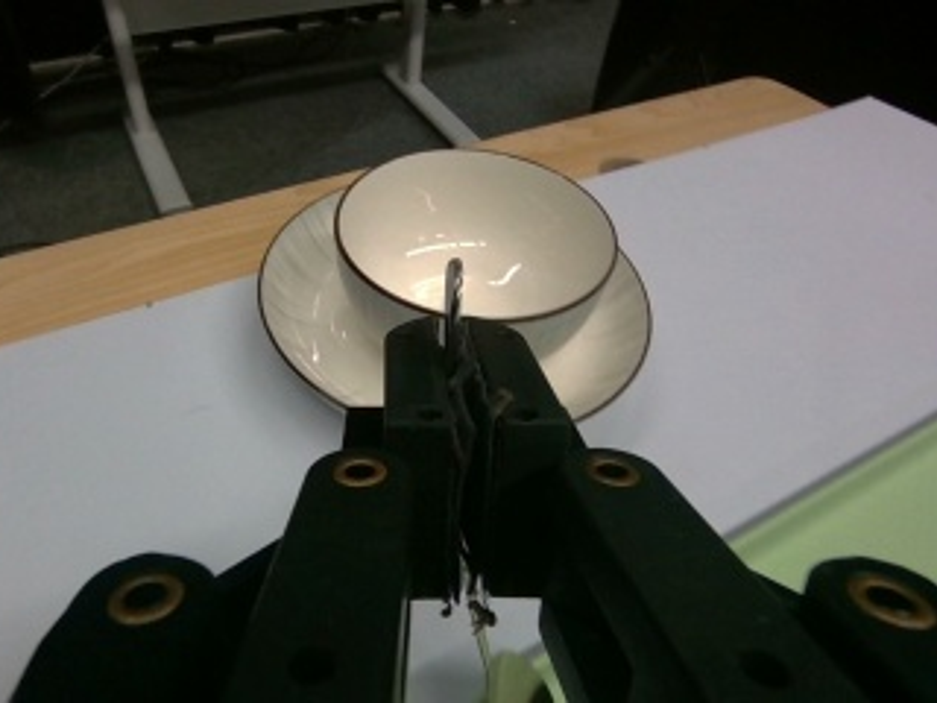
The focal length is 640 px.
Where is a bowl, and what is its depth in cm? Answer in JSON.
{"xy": [478, 206], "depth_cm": 29.9}
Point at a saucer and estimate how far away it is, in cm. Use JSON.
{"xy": [326, 341], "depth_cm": 29.3}
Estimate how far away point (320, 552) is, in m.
0.061
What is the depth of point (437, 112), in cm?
165.6
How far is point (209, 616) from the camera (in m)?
0.056
